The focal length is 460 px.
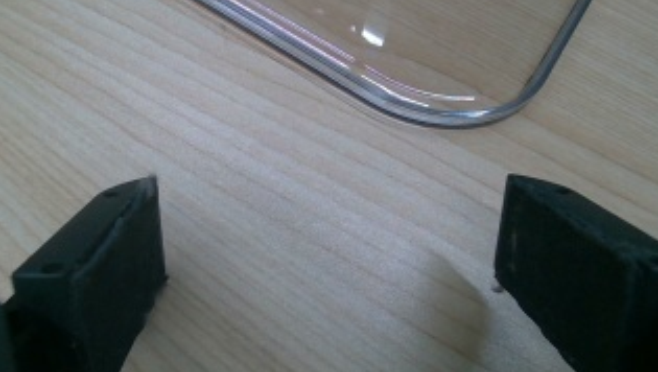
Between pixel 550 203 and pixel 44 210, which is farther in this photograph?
pixel 44 210

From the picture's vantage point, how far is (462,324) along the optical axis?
0.111 meters

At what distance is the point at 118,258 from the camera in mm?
68

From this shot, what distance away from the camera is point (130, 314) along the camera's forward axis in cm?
7.3

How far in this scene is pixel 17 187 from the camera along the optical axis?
107 mm

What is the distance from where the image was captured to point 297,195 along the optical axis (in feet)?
0.392

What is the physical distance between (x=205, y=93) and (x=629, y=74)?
145 mm

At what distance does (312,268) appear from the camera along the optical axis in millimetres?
111

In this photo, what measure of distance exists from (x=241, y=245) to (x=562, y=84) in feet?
0.391

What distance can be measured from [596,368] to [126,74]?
129mm

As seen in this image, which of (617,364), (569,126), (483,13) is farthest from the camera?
(483,13)

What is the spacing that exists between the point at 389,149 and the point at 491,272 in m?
0.042

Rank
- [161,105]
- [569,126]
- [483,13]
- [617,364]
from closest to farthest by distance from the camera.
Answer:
[617,364], [161,105], [569,126], [483,13]

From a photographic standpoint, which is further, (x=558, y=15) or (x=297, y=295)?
(x=558, y=15)

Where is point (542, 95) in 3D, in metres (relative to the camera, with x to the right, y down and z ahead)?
(0.069, -0.030, 0.152)

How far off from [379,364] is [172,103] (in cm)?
8.7

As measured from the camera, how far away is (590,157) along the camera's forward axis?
0.467 feet

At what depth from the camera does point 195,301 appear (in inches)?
4.02

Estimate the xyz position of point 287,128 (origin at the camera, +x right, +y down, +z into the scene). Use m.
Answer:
(-0.012, -0.016, 0.129)

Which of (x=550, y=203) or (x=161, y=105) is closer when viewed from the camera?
(x=550, y=203)

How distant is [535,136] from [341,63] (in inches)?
2.50

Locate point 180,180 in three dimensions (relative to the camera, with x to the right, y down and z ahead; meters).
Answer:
(-0.039, -0.001, 0.115)

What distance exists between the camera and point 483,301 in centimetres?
11.5
